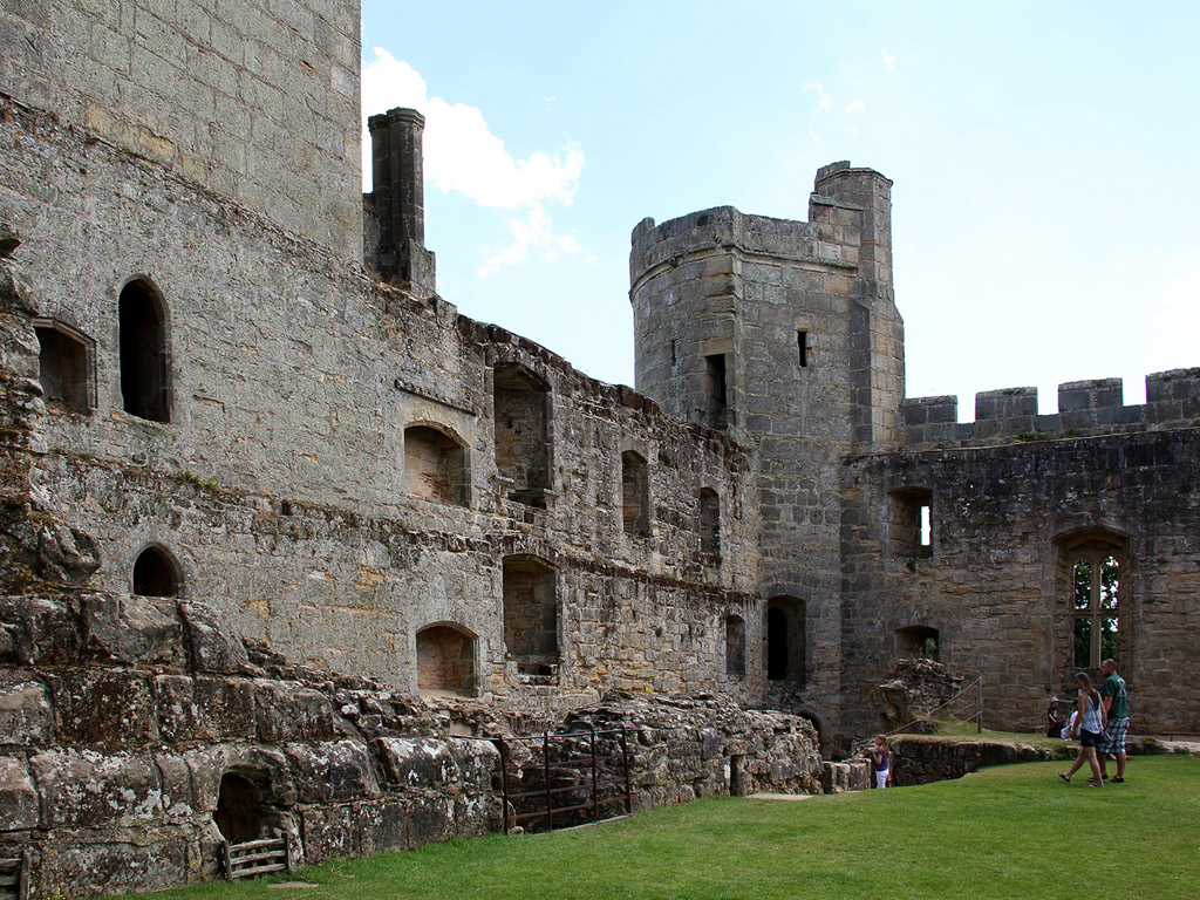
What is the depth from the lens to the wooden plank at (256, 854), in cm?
774.6
